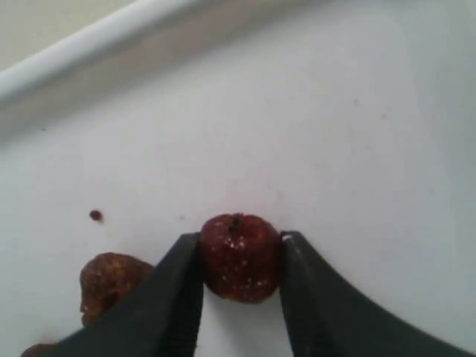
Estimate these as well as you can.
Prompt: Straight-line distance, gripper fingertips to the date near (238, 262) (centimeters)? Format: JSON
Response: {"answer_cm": 1.6}

